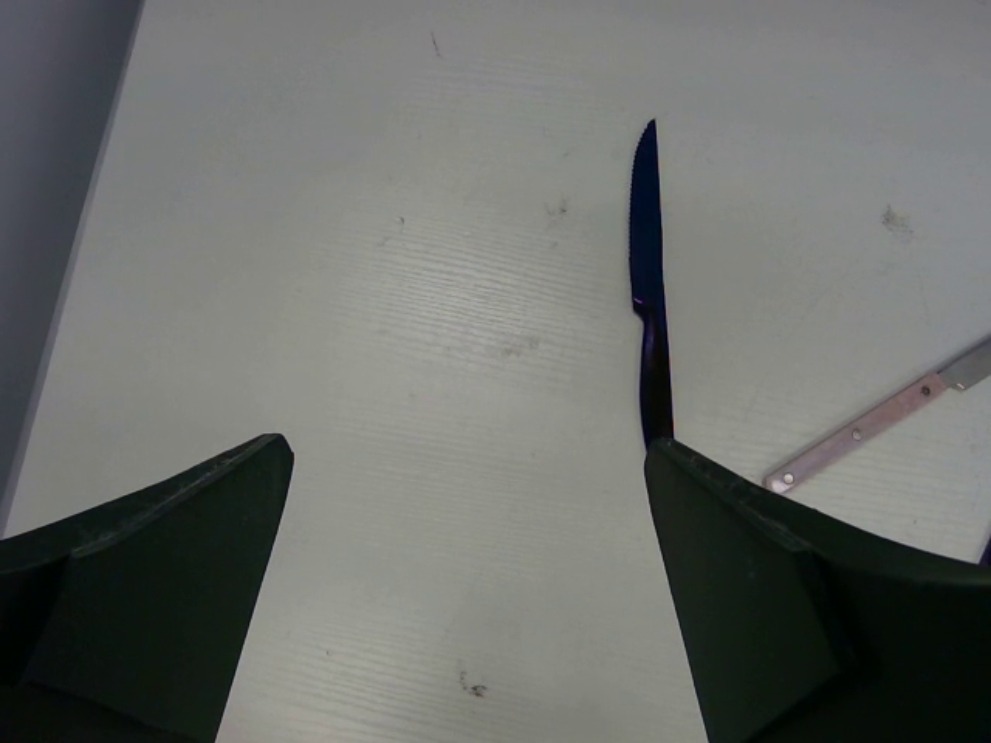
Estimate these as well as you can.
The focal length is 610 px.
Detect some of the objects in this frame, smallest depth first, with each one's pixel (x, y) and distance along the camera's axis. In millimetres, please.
1. knife with wooden handle: [968, 369], 333 mm
2. black knife: [644, 229], 350 mm

